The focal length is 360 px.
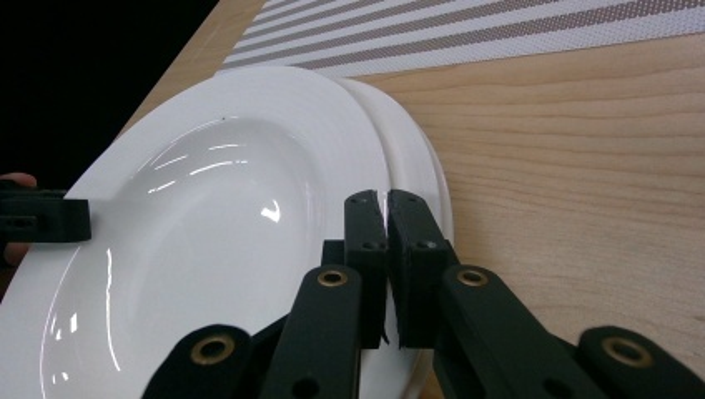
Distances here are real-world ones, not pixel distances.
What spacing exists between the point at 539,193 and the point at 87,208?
0.750ft

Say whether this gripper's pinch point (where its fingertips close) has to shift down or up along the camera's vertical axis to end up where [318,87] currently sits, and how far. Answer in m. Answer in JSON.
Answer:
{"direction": "up", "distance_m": 0.060}

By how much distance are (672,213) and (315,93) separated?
0.144 metres

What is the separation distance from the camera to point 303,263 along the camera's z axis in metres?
0.164

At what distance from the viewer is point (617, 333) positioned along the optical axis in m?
0.056

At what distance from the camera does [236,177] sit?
20.6 centimetres

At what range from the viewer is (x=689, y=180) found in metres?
0.119

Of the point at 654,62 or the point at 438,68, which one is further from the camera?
the point at 438,68

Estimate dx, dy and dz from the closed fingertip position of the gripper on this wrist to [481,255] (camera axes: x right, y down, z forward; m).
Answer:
(0.042, 0.016, 0.031)

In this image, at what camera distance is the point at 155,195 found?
216 millimetres

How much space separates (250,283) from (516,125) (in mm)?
146

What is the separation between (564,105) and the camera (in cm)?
15.6

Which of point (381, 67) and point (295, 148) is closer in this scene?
point (295, 148)

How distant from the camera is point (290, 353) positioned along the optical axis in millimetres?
51

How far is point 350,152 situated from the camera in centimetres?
13.5

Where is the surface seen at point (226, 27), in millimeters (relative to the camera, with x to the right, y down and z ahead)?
(-168, -231, 484)

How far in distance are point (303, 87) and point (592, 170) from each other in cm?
13.1

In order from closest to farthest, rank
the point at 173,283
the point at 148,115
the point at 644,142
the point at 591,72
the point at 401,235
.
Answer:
1. the point at 401,235
2. the point at 644,142
3. the point at 591,72
4. the point at 173,283
5. the point at 148,115

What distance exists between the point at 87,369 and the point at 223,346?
17.3 cm

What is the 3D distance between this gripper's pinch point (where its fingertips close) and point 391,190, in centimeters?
1.3

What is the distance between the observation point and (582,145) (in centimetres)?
14.3

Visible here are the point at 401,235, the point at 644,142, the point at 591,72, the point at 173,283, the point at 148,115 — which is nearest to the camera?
the point at 401,235

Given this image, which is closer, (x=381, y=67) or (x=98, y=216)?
(x=98, y=216)

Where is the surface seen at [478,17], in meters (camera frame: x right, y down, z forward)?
(0.076, -0.109, 0.216)

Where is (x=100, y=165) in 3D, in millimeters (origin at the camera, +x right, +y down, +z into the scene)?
(-154, -21, 220)

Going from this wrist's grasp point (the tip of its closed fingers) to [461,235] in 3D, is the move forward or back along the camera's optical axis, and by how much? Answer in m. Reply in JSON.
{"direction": "forward", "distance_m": 0.039}
